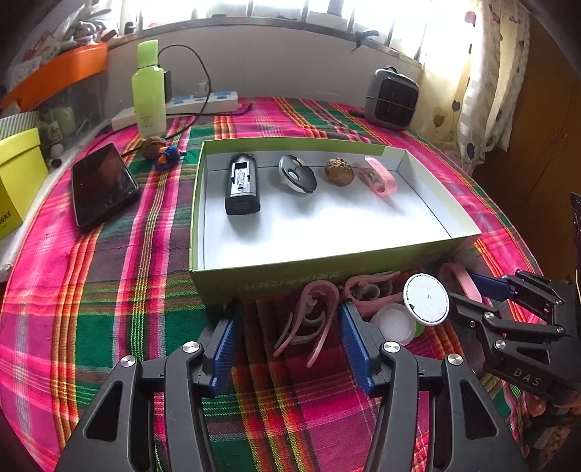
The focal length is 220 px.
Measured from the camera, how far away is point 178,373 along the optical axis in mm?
61

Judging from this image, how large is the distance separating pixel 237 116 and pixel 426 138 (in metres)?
0.645

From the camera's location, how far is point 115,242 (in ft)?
0.460

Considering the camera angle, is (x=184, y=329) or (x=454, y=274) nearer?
(x=184, y=329)

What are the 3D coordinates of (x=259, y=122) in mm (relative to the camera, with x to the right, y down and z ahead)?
(-48, -195, 312)

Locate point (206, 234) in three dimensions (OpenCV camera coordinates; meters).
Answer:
(-0.061, -0.009, 0.155)

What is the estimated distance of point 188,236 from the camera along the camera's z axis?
0.153 metres

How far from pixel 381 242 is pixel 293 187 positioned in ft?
0.283

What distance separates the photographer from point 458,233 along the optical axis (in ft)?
0.591

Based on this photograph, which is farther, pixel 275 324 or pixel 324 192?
pixel 324 192

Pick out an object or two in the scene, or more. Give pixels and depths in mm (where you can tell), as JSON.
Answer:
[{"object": "pink clip", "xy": [380, 176], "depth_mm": 206}, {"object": "green box", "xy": [441, 223], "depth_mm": 206}, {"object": "phone", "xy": [101, 185]}, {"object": "walnut", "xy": [338, 171], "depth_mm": 201}]

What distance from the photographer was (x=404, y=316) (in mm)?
111

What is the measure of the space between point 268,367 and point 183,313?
5.8 cm

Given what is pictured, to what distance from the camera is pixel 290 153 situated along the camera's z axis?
8.41 inches

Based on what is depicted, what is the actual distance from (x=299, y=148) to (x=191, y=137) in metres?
0.159

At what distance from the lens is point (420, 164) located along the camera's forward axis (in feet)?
0.729

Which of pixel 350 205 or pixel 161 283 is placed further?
pixel 350 205

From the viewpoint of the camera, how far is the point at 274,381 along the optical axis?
103 millimetres
